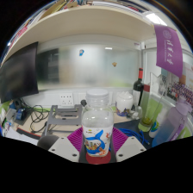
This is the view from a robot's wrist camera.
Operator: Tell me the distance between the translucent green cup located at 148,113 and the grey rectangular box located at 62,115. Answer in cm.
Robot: 43.8
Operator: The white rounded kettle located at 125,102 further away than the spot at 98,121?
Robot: yes
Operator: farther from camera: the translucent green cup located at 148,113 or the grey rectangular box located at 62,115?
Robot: grey rectangular box
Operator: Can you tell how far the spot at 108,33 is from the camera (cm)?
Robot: 29.2
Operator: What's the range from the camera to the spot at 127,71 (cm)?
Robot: 43.5
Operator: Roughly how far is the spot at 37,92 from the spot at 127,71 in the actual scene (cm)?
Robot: 56.3
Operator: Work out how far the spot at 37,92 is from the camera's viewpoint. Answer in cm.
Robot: 33.4
